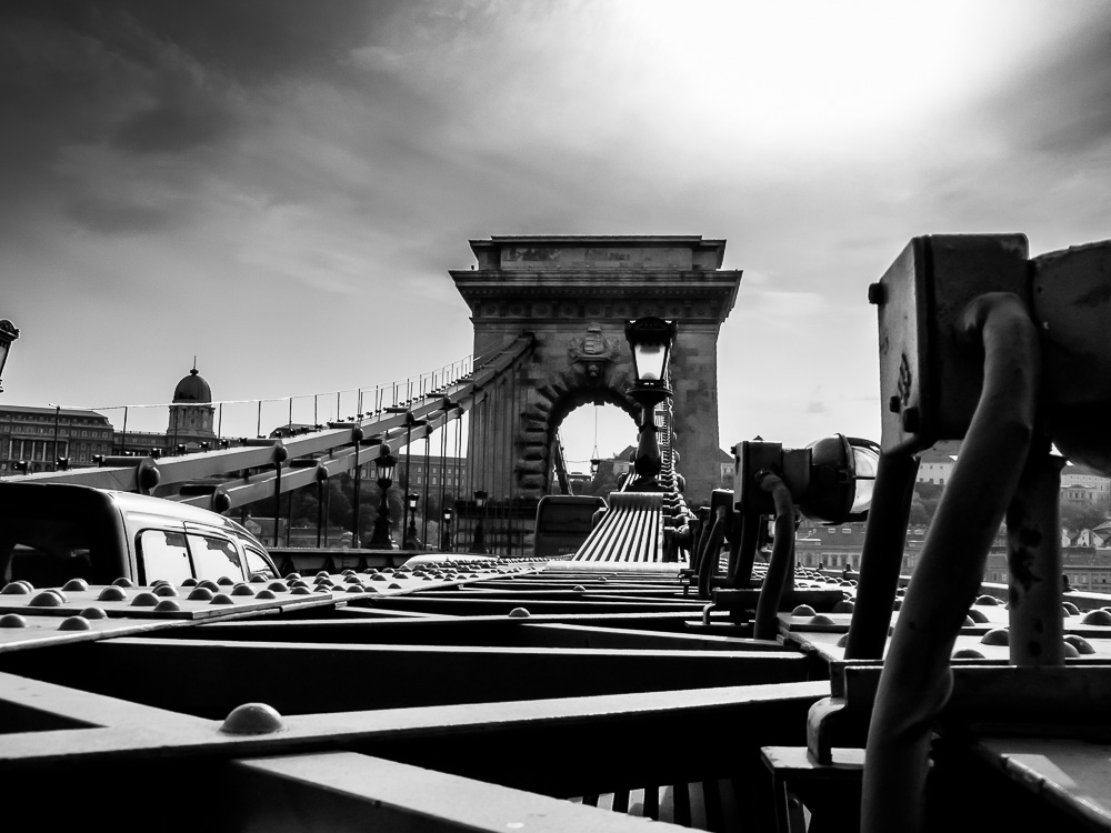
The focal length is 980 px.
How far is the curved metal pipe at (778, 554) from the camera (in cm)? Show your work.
Opposite edges: (776, 474), (772, 639)
Actual span ~ 30.2 cm
Apparent span = sqrt((776 - 772)**2 + (639 - 474)**2) = 165 px
Depth = focal length * actual span / apparent span = 980 * 30.2 / 165 = 179.4 cm
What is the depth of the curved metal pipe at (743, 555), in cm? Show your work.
Opposite edges: (752, 513), (736, 588)
Actual span ~ 17.6 cm
Apparent span = sqrt((752 - 736)**2 + (588 - 513)**2) = 77 px
Depth = focal length * actual span / apparent span = 980 * 17.6 / 77 = 224.0 cm
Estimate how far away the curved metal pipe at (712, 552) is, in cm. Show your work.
Opposite edges: (722, 505), (701, 599)
Actual span ~ 27.3 cm
Apparent span = sqrt((722 - 701)**2 + (599 - 505)**2) = 96 px
Depth = focal length * actual span / apparent span = 980 * 27.3 / 96 = 278.7 cm
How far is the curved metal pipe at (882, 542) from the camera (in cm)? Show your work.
Opposite edges: (900, 454), (864, 659)
Actual span ~ 20.8 cm
Apparent span = sqrt((900 - 864)**2 + (659 - 454)**2) = 208 px
Depth = focal length * actual span / apparent span = 980 * 20.8 / 208 = 98.0 cm
